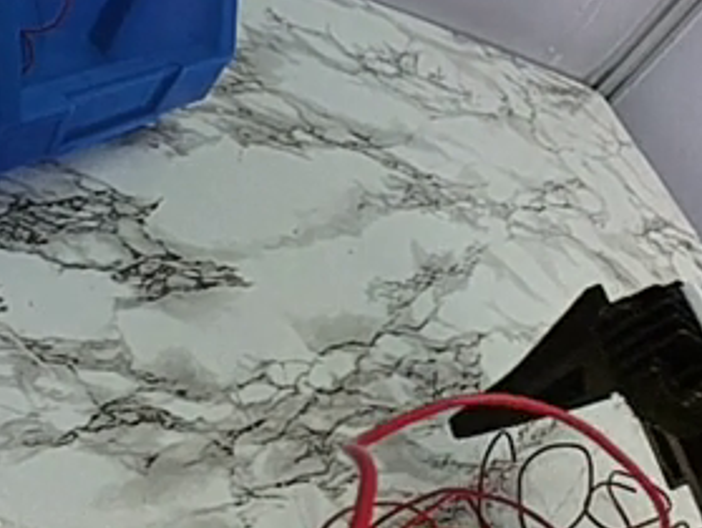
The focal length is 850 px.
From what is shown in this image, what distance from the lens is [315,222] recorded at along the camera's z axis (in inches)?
17.88

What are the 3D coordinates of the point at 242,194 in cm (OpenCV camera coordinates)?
(-5.6, -3.5, 43.3)

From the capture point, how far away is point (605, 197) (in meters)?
0.712

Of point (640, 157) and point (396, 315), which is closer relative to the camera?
point (396, 315)

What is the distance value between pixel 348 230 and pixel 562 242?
8.20 inches

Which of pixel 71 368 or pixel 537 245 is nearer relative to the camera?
pixel 71 368

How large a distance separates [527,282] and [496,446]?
0.150 m

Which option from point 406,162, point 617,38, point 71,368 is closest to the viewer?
point 71,368

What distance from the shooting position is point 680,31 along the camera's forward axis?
883 mm

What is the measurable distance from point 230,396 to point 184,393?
0.81 inches

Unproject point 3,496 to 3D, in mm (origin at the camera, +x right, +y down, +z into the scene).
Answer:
(-114, 79, 260)

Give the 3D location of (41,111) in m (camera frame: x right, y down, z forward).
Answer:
(-0.117, -0.056, 0.303)

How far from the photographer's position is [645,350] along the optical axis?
217 mm

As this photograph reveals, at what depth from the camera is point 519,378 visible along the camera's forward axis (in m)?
0.319

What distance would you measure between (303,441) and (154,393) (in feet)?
0.220

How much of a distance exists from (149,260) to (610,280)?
0.375 meters

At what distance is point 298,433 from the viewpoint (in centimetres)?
35.5

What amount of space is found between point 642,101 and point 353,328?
64.5 cm

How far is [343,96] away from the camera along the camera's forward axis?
55.9 cm

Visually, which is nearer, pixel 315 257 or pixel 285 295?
pixel 285 295

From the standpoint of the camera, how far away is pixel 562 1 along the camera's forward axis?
0.822 m

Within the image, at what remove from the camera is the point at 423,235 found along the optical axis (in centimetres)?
50.6

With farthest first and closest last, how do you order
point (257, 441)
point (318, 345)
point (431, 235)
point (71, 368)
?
1. point (431, 235)
2. point (318, 345)
3. point (257, 441)
4. point (71, 368)
